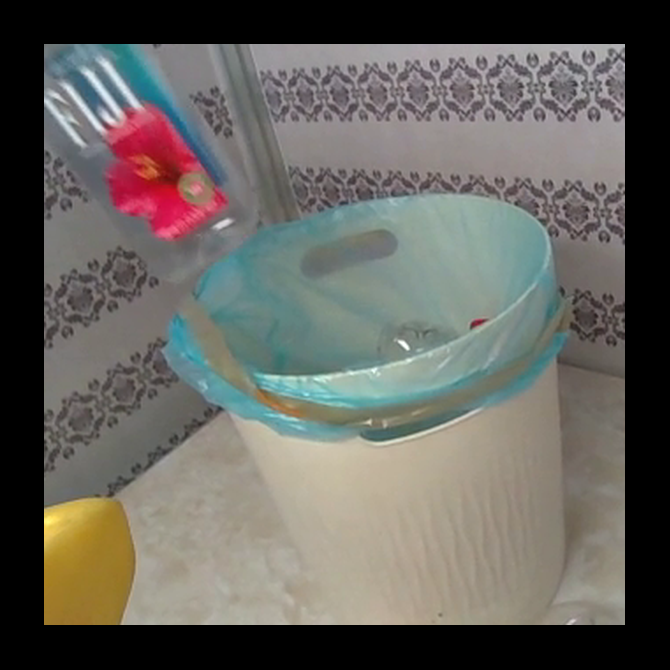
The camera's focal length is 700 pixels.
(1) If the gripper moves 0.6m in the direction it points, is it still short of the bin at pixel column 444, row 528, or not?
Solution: no
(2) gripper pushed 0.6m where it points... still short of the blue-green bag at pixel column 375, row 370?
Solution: no
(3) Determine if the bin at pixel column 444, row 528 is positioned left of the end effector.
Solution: no
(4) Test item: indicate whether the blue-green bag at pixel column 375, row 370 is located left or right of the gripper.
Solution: left
